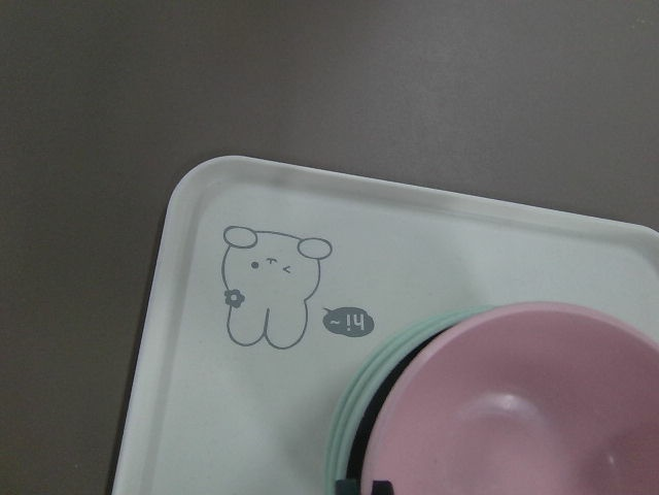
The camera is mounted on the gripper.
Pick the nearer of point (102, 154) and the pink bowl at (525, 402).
the pink bowl at (525, 402)
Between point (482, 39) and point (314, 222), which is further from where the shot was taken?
point (482, 39)
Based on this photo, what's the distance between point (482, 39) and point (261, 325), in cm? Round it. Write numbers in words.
twenty-two centimetres
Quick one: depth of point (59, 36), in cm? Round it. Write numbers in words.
twenty-six centimetres
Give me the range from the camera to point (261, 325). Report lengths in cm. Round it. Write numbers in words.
twenty-five centimetres
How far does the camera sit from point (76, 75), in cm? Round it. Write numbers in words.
twenty-six centimetres
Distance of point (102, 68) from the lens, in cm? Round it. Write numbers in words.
twenty-six centimetres
